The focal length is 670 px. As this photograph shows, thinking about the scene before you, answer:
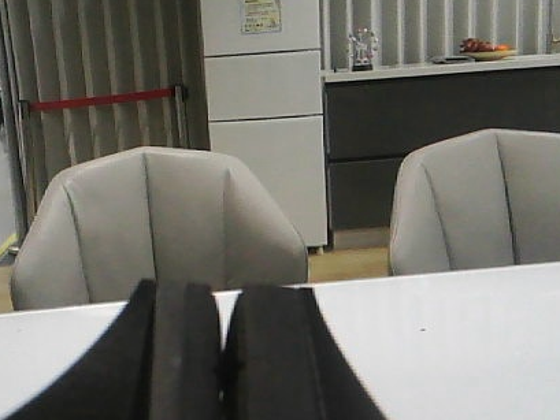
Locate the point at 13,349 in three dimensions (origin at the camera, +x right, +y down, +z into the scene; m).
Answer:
(-0.320, 0.168, 0.795)

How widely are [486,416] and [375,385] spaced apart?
0.11m

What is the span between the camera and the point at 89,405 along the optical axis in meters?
0.08

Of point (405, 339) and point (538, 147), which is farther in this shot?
point (538, 147)

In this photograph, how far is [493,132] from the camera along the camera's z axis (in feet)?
4.09

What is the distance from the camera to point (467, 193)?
118.5cm

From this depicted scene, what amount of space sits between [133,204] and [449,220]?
1.826 feet

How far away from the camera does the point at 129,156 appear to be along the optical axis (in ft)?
4.08

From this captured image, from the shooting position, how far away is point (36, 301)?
1049 millimetres

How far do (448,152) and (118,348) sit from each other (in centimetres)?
116.8

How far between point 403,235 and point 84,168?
57.7 cm

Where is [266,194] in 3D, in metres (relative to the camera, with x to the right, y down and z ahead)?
(-0.025, -0.027, 1.213)

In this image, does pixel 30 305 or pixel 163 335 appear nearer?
pixel 163 335

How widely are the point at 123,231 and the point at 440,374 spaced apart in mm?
677

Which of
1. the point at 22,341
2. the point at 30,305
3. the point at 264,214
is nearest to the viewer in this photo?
the point at 22,341

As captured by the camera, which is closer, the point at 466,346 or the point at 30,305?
the point at 466,346

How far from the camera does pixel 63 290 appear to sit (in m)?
1.10

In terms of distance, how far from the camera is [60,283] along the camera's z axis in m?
1.10

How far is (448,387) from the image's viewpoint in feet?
2.21

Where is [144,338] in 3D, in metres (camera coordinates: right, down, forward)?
(-0.020, 0.019, 0.097)

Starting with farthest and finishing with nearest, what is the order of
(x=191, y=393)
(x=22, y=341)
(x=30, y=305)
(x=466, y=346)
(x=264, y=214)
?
(x=264, y=214), (x=30, y=305), (x=22, y=341), (x=466, y=346), (x=191, y=393)

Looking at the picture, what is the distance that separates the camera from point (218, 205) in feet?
3.99
